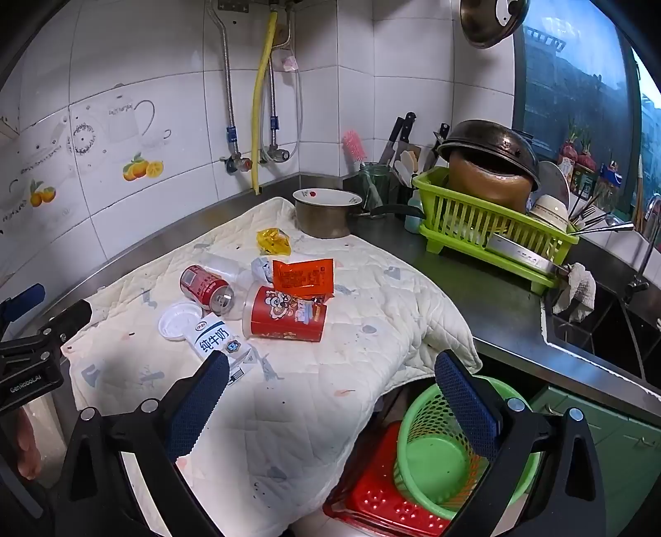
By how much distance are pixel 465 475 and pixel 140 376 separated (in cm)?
70.8

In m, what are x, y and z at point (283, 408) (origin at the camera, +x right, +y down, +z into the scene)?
(-0.060, 0.165, 0.297)

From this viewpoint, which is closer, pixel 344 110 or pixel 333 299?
pixel 333 299

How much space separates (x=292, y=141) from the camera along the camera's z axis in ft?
2.356

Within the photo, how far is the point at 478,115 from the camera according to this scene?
0.562 meters

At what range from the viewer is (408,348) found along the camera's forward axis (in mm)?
395

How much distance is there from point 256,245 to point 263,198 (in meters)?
0.166

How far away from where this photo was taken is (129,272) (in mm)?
430

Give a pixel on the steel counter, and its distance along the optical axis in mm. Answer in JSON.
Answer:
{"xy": [496, 302], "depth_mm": 459}

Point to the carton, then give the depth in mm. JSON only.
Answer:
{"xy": [219, 341], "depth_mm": 335}

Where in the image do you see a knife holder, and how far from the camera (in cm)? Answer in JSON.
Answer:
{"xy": [397, 165], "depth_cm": 71.5}

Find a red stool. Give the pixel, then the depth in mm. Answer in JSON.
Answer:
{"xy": [372, 496], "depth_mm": 407}

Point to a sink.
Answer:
(599, 326)

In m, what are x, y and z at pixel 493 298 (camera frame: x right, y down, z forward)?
(0.356, 0.038, 0.470)

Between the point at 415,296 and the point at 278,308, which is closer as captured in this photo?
the point at 278,308

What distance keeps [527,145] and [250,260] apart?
0.699 meters

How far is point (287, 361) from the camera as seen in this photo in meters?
0.357

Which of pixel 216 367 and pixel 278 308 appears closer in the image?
pixel 216 367

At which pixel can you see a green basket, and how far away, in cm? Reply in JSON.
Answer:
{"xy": [438, 455], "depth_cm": 46.3}

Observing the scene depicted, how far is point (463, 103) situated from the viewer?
56.6 cm

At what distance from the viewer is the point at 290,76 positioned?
1.907ft

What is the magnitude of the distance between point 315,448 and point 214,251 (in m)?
0.517

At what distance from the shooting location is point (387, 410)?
0.879m
